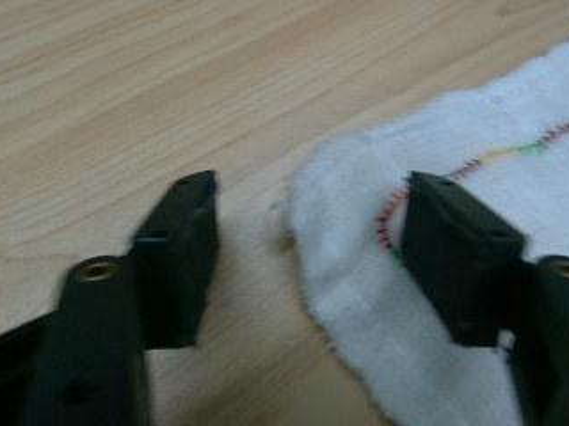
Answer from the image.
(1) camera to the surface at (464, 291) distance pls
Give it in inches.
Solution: 2.9 inches
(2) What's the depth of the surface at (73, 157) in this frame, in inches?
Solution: 4.6 inches
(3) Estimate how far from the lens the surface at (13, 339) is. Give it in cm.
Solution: 6.5 centimetres
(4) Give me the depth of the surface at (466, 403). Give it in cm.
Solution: 8.5 centimetres
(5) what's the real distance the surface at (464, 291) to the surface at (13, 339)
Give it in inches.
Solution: 3.2 inches
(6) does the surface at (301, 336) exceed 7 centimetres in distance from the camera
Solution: yes
